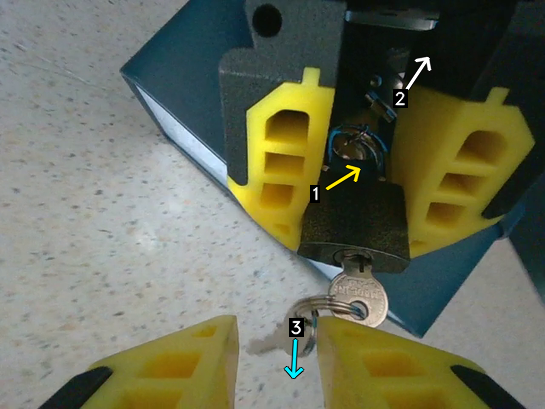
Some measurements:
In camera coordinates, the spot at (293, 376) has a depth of 0.22 meters.
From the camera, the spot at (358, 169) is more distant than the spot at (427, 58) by 0.02 meters.
